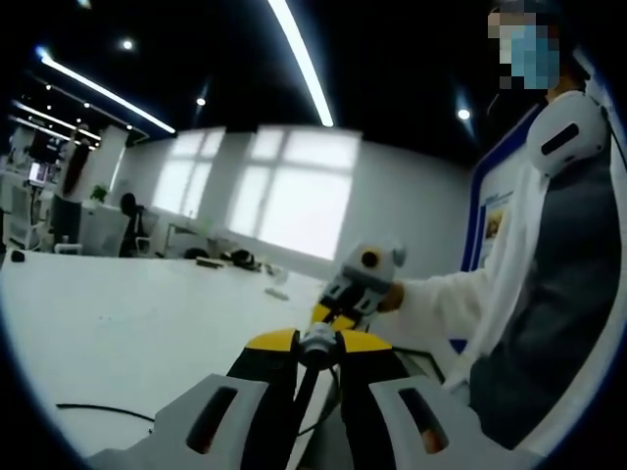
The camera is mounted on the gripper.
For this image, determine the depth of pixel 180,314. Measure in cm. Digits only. 57.8
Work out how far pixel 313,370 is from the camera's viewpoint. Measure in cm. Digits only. 9.2
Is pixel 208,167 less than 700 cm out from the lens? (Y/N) Y.
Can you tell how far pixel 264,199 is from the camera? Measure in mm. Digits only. 2735
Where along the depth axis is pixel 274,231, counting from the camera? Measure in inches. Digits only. 105.3
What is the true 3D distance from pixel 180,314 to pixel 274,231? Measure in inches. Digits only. 83.8
